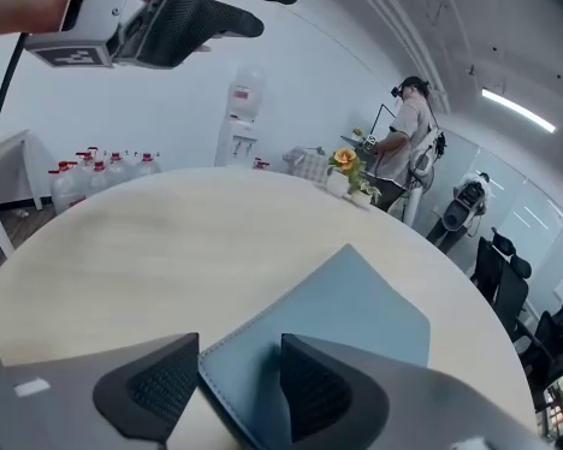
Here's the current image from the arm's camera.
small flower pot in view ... 1.
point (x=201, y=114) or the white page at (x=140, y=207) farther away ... Not in frame.
